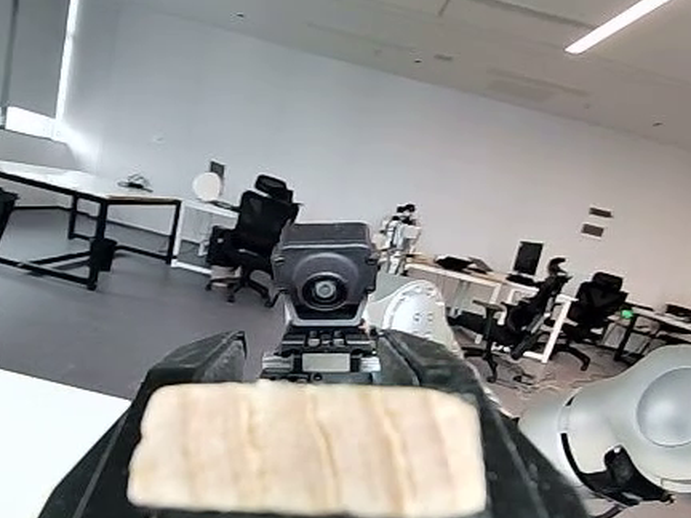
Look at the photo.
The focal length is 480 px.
Q: How far into the scene is the spot at pixel (440, 422), counting from the camera? Tell me briefly.
A: Somewhere near 59 mm.
Q: I need the actual distance from the spot at pixel (610, 435) to the spot at pixel (7, 469), not the on-screen one. Tell me briefly.
A: Straight line: 521 mm.
Q: Say which is nearer to the lens: the spot at pixel (7, 469) or the spot at pixel (610, 435). Tell me briefly.
A: the spot at pixel (610, 435)
Q: Taking 100 mm as the threshold, is the spot at pixel (634, 454) beyond it from the camera?
A: Yes.
Q: Judging from the image, how far is the spot at pixel (667, 416) from the spot at pixel (634, 454)? Tell me briefly.
A: approx 30 mm
Q: Is the spot at pixel (667, 416) nearer the camera than the spot at pixel (295, 227), or is it the reverse? Tell me briefly.
A: The spot at pixel (295, 227) is nearer the lens.
Q: If I'm looking through this camera, how far away is the spot at pixel (626, 461)? Tell me briefly.
A: Estimated at 303 mm.
